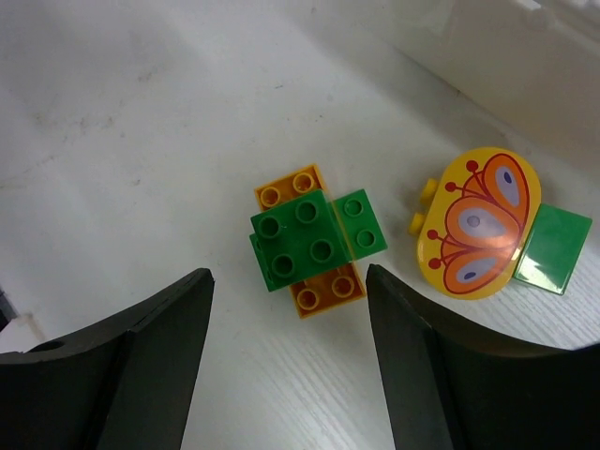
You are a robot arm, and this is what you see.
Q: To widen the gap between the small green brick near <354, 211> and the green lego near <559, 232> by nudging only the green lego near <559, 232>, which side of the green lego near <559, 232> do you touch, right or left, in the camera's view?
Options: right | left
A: left
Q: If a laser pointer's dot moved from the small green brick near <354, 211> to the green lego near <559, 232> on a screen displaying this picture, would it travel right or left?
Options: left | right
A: right
